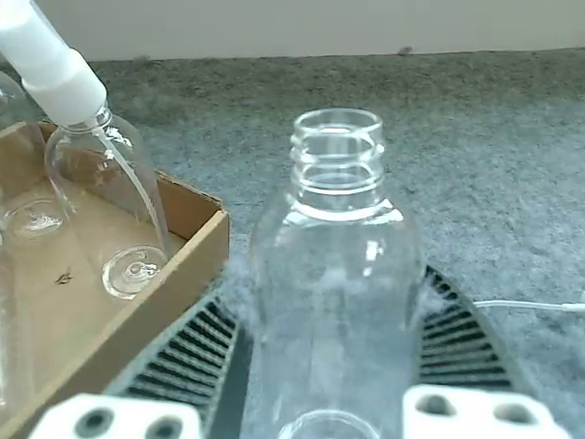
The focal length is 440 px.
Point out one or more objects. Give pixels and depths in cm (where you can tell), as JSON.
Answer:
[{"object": "capped bottle", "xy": [108, 176], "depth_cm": 18.0}, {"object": "clear bottle", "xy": [338, 263]}]

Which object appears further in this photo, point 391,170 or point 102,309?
point 391,170

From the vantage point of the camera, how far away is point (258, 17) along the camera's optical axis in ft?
1.331

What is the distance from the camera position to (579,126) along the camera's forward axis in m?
0.382

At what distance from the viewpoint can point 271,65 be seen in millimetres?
422

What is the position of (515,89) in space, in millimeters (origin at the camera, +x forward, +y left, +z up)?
(418, -213, 124)

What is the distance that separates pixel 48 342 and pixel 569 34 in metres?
0.564

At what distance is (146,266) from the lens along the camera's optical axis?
0.240m

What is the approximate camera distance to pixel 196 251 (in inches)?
8.13

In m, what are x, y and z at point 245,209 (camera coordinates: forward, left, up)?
(0.283, 0.031, 0.007)

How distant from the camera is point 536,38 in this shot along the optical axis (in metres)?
0.474

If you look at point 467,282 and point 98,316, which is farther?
point 467,282

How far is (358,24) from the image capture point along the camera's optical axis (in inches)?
16.85

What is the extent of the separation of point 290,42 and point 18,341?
0.344 meters

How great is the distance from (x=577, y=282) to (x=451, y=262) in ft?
0.243

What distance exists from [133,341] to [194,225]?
0.075m

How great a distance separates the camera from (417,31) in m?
0.446

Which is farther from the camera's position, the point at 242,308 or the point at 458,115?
the point at 458,115
